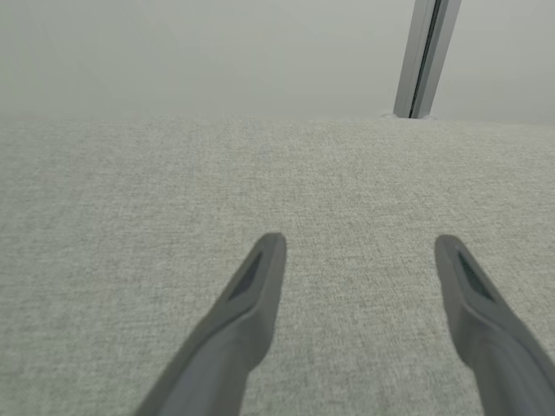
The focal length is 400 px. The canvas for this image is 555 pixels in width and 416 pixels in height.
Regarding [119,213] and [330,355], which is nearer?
[330,355]

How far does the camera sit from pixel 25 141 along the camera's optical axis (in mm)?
265

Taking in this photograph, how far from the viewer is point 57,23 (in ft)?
1.811

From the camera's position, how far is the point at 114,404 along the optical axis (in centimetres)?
12.6

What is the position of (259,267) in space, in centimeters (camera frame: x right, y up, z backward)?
(-0.4, -1.4, -9.4)

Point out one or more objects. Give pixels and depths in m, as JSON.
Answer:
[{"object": "metal post", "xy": [435, 20], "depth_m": 0.550}]

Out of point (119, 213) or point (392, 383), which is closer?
point (392, 383)

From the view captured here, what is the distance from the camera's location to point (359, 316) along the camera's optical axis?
14.6cm

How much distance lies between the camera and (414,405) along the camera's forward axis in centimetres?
11.8

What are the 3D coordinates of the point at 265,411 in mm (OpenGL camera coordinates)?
(-4, -61, -121)

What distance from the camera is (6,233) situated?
0.190 metres

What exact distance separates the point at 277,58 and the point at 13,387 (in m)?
0.520

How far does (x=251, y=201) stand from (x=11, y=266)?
97mm

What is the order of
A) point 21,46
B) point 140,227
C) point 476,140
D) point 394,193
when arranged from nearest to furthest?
point 140,227
point 394,193
point 476,140
point 21,46

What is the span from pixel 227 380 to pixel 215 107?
57.6 centimetres

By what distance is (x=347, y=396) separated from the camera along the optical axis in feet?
0.401

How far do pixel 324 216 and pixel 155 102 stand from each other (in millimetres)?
482

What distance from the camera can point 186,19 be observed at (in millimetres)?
546
